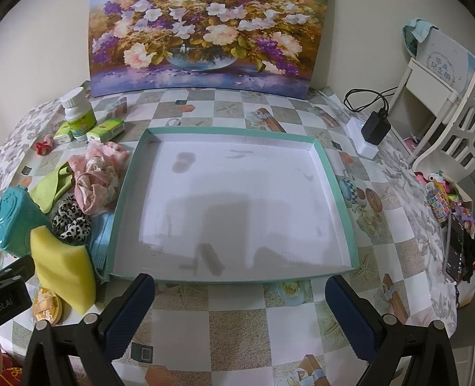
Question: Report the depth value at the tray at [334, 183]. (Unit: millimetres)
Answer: Looks like 286 millimetres.

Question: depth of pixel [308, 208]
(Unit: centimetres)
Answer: Somewhere near 28 centimetres.

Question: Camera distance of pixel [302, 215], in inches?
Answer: It's 11 inches away.

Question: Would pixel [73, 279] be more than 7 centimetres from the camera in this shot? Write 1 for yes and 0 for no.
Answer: 1

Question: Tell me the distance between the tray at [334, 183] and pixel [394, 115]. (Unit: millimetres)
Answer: I get 627 millimetres.

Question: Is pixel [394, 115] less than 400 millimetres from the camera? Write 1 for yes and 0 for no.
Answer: 0

